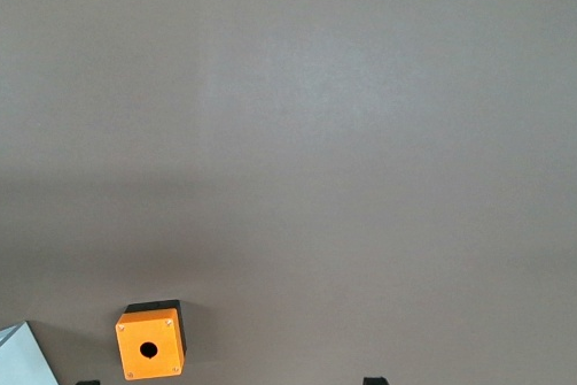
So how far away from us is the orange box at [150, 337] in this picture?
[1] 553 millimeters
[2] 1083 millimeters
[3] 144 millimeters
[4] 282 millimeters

1

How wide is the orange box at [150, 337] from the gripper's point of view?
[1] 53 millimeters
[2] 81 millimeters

2

